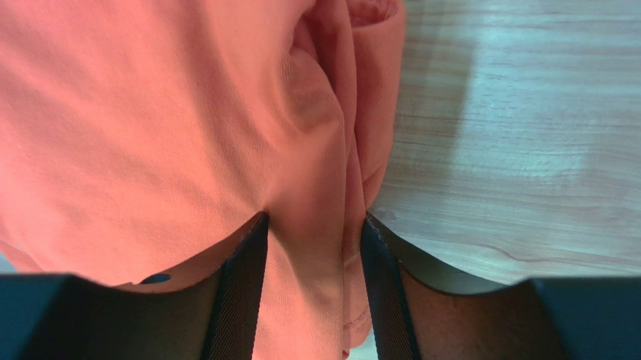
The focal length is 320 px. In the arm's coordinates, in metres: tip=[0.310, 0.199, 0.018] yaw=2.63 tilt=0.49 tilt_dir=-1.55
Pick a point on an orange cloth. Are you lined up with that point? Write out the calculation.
Orange cloth: at (197, 111)
Going straight down, the gripper lands at: (315, 216)
Offset right in the picture: about -0.049 m
Offset up in the picture: about 0.048 m
Picture right, in the arm's axes = (cos(yaw), sin(yaw)) = (cos(2.63), sin(2.63)) = (-0.872, 0.490)
Picture up, in the arm's axes = (-sin(yaw), cos(yaw)) = (-0.490, -0.872)
Move = offset right * picture right + offset up * picture up = -0.049 * (-0.872, 0.490) + 0.048 * (-0.490, -0.872) = (0.019, -0.066) m
New position = tip + move = (0.310, 0.199) + (0.019, -0.066) = (0.329, 0.133) m
Length of the move = sqrt(0.019^2 + (-0.066)^2) = 0.069 m
Lined up (within 0.02 m)? 0.069 >= 0.02, so no
